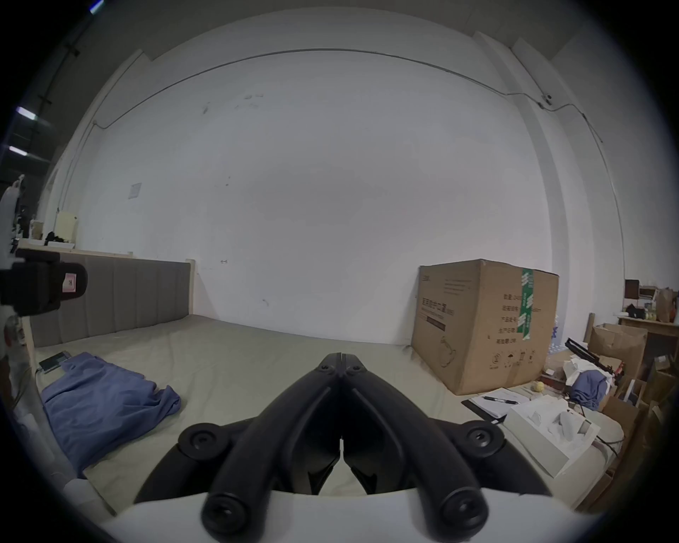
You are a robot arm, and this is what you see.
What's the depth to the spot at [186, 270] (centimetres)? -> 111.0 cm.
What's the depth to the spot at [435, 321] (centimetres)? -> 88.2 cm.
What's the depth to the spot at [207, 234] (centimetres)? -> 121.8 cm.
What's the depth to the spot at [266, 372] (centimetres)? -> 64.3 cm.
